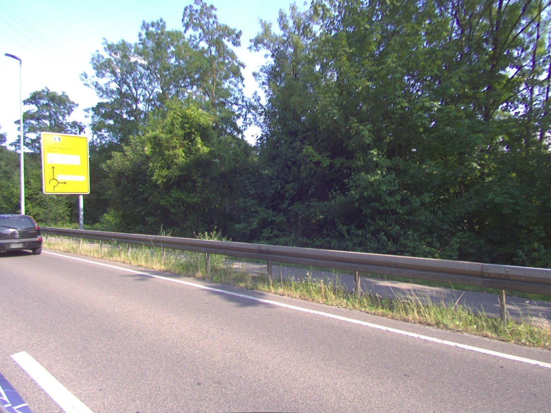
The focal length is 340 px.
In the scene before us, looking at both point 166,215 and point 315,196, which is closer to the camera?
point 315,196

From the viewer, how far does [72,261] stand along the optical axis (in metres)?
10.1

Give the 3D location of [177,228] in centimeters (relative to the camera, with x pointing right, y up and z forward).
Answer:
(-479, -104, 1658)

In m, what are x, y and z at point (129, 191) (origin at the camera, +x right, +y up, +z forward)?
(-7.51, 0.76, 17.41)

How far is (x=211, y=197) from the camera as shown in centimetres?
1545

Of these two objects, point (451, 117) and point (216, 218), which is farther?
point (216, 218)

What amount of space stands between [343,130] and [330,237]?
3.15 metres

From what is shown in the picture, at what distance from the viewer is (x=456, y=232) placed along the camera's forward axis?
8253mm

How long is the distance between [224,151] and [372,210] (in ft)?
22.8

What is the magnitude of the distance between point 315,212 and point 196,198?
6.56 metres

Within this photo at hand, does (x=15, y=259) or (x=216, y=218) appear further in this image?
(x=216, y=218)

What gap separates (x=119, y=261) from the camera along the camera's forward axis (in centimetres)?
1018

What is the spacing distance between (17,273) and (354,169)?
9782 mm

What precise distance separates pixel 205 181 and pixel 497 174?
9968 millimetres

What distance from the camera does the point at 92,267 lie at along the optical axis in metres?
9.16

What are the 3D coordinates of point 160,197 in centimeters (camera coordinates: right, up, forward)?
(-509, 41, 1502)

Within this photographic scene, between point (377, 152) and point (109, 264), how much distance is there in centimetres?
828

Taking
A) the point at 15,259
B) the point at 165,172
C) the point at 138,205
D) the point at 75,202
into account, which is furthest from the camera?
the point at 75,202

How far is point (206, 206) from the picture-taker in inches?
628

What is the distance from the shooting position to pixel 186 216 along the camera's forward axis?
15027 mm

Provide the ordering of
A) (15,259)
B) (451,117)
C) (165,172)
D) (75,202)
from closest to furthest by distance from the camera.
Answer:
(451,117) < (15,259) < (165,172) < (75,202)

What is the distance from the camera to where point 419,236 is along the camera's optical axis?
28.2ft

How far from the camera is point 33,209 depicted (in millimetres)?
32646
